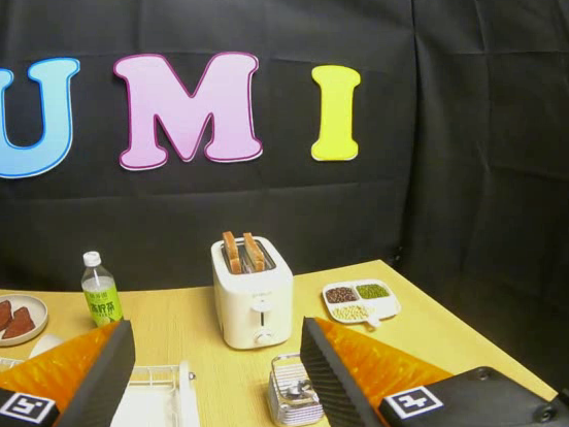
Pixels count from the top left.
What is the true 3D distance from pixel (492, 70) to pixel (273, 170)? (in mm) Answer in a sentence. The real-world distance between pixel (492, 70) and pixel (273, 170) is approximately 783 millimetres.
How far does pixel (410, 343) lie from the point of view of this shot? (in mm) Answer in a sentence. The distance from the camera to pixel (410, 343) comes out to 564 millimetres.
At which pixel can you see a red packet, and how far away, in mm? I can't see the red packet here.
